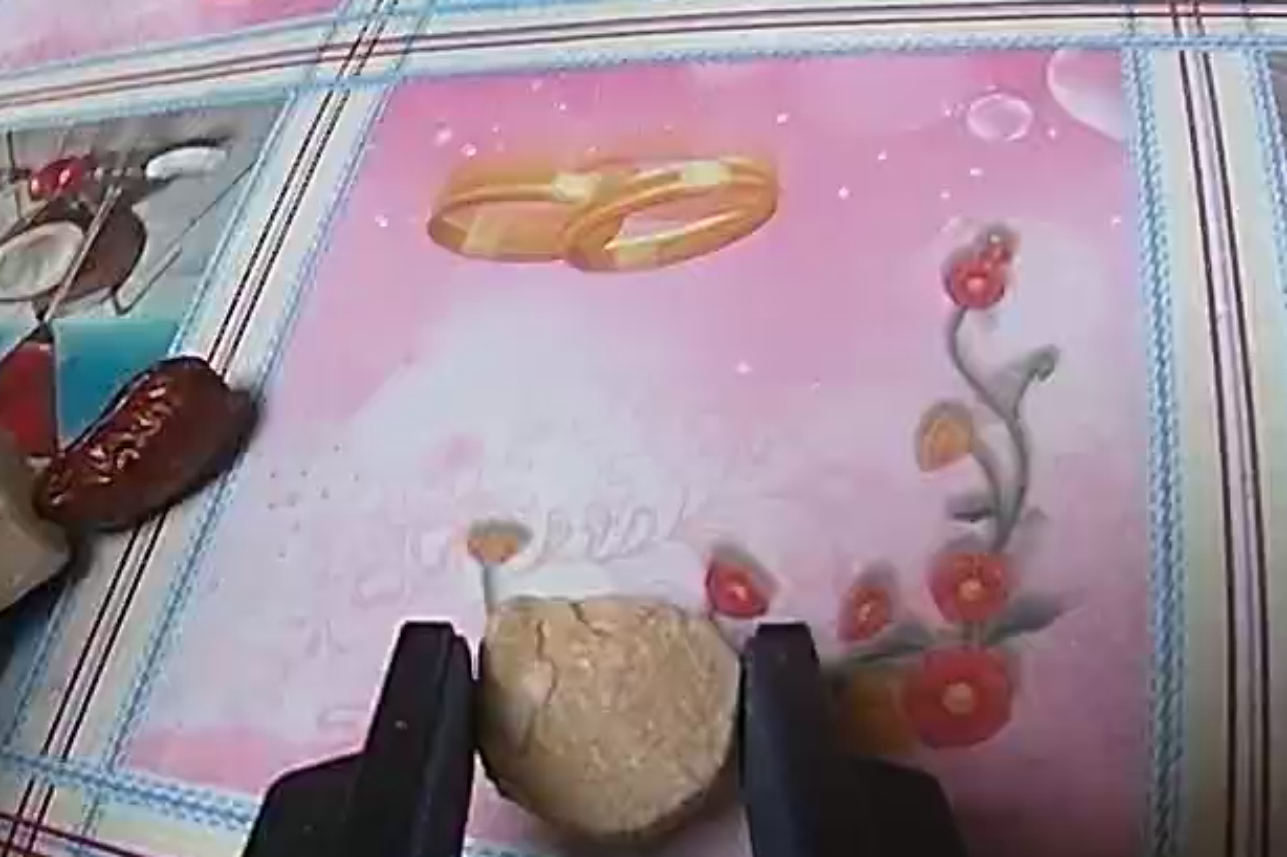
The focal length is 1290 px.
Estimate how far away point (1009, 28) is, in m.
0.194
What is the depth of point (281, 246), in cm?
20.7
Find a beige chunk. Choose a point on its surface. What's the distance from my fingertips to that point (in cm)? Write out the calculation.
Where the fingertips would meet: at (612, 683), depth ≈ 12.9 cm
Beige chunk: at (600, 702), depth ≈ 11.5 cm
Ahead = object depth - fingertip depth = 11.5 - 12.9 = -1.4 cm
Right of the fingertips ≈ -0.1 cm
Down from the fingertips ≈ -0.2 cm
Straight-line distance = sqrt(ahead^2 + right^2 + down^2) = sqrt((-1.4)^2 + (-0.1)^2 + (-0.2)^2) = 1.4 cm
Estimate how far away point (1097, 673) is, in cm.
12.7
